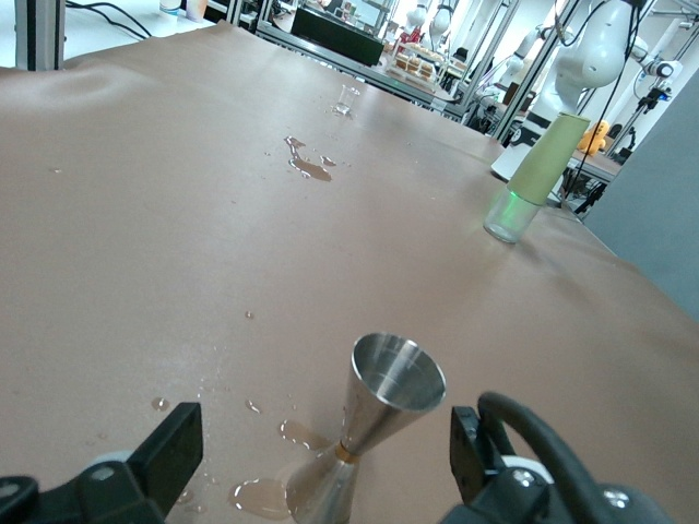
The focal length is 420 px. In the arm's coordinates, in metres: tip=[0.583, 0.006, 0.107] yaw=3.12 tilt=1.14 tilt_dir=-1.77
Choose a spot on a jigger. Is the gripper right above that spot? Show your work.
Jigger: pixel (397, 384)
Spot straight below the gripper: below the image
Error right in the image ≈ 0.039 m
Error up in the image ≈ 0.043 m
Image right, in the arm's axes = (cos(yaw), sin(yaw)) = (cos(3.12), sin(3.12)) = (-1.000, 0.022)
Image up, in the arm's axes = (-sin(yaw), cos(yaw)) = (-0.022, -1.000)
Move = error right × image right + error up × image up = 0.039 × (-1.000, 0.022) + 0.043 × (-0.022, -1.000) = (-0.040, -0.042) m
Goal = tip + move = (0.583, 0.006) + (-0.040, -0.042) = (0.543, -0.036) m
Distance to move = √((-0.040)² + (-0.042)²) = 0.058 m
Lined up (within 0.02 m)? 0.058 ≥ 0.02, so no
